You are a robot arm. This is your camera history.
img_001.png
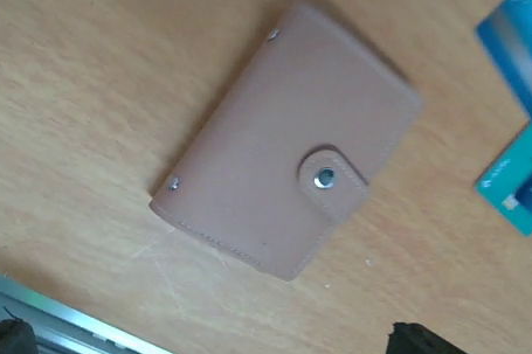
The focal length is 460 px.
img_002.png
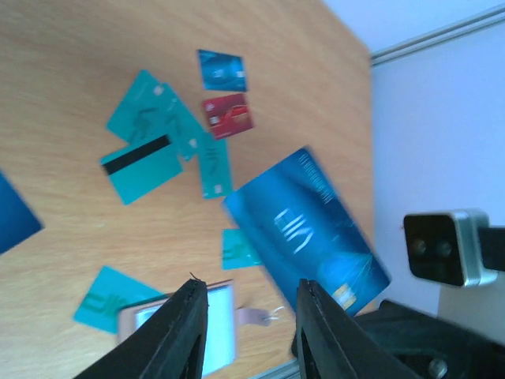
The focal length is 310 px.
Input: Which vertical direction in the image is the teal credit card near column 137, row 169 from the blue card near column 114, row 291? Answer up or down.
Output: up
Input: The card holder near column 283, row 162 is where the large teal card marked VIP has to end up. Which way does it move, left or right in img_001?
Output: left
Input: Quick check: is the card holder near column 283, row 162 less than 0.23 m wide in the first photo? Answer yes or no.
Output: yes
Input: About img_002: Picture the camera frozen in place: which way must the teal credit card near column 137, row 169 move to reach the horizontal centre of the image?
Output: right
